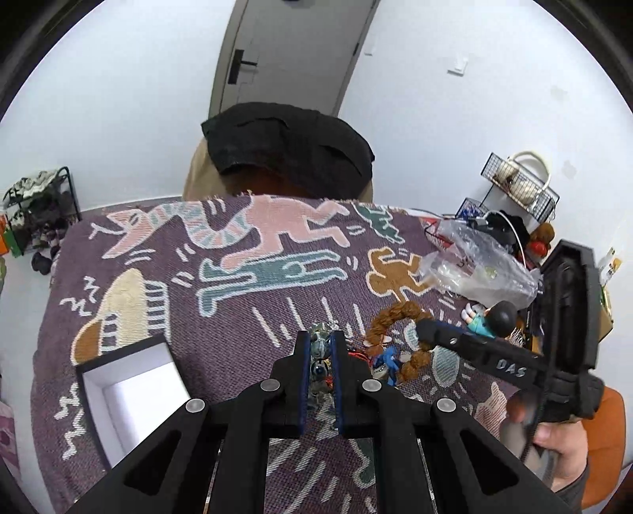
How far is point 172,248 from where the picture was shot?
32.1cm

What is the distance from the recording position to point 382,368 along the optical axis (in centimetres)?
21.3

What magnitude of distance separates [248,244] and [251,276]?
0.07m

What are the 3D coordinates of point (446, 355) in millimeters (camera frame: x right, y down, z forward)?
(195, 123, 322)

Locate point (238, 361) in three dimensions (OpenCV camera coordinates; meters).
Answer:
(-0.087, 0.094, 0.241)

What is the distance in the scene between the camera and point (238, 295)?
301 millimetres

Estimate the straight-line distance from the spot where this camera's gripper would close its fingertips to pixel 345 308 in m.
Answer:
0.21

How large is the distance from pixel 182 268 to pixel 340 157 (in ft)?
1.60

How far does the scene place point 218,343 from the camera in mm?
248

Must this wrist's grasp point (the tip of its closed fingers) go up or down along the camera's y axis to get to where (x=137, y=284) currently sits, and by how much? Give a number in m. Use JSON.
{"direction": "up", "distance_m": 0.022}

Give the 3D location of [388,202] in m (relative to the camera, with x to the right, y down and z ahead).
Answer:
(0.379, -0.395, 1.245)

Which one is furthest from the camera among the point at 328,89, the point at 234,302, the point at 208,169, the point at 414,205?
the point at 328,89

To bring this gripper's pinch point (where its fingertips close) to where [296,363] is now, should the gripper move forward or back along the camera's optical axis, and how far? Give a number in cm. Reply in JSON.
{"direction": "back", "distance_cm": 3.8}

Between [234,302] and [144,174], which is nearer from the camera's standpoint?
[234,302]

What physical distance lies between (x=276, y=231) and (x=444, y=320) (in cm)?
32.8

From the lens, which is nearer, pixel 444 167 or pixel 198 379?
pixel 198 379

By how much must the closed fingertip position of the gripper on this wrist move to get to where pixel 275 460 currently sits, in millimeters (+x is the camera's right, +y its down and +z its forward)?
(-40, 141, 48)

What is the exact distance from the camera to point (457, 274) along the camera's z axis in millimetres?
414

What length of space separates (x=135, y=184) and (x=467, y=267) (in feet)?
6.06

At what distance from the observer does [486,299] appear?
36.8cm

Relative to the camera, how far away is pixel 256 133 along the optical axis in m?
0.50

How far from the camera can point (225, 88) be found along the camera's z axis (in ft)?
3.46

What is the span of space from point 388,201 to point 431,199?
0.29 meters

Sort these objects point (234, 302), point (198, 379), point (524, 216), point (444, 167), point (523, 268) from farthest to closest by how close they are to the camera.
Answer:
point (444, 167) > point (524, 216) > point (523, 268) > point (234, 302) > point (198, 379)

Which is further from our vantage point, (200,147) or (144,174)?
(144,174)

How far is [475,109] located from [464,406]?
1052 mm

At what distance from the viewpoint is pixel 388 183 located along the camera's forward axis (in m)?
1.22
